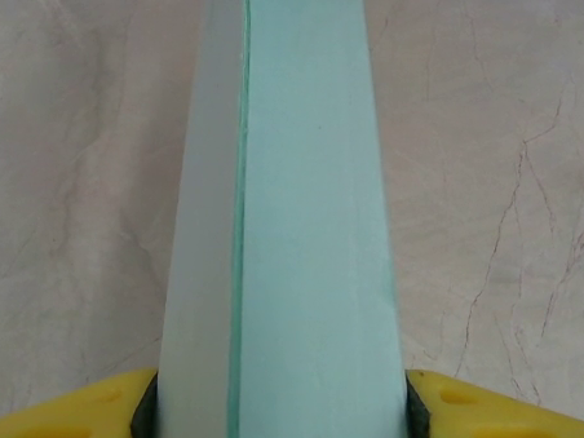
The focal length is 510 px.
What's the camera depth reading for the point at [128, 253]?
0.218 metres

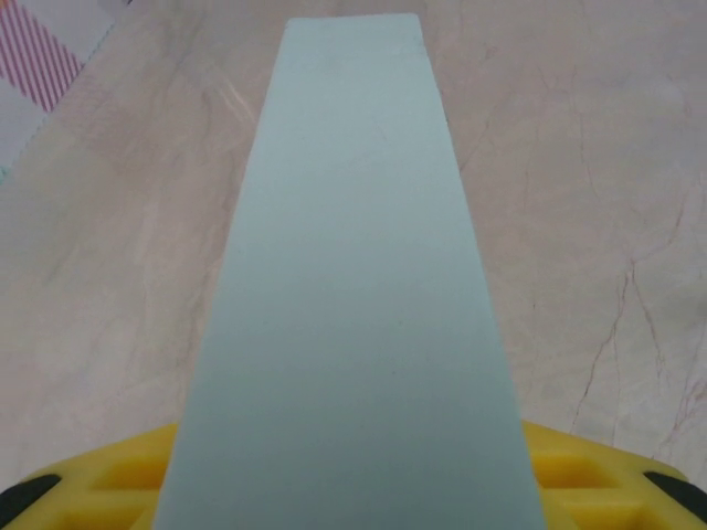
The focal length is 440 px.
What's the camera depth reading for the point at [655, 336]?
0.146 metres

